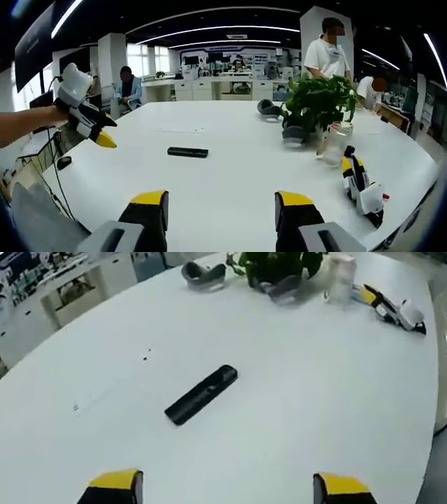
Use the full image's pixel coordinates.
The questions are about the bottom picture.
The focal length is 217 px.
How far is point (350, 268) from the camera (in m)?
0.497
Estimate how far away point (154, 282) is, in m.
0.878
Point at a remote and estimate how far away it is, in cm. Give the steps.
Pixel: (199, 393)
Opposite edges: (169, 420), (234, 368)
Apparent size = √((234 − 169)² + (420 − 368)²) = 83 px
Physical size ≈ 15.1 cm
Distance = focal length × physical size ÷ apparent size = 217 × 15.1 ÷ 83 = 39.5 cm
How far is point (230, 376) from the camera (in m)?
0.396
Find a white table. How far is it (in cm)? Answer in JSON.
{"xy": [300, 409], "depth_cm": 33.3}
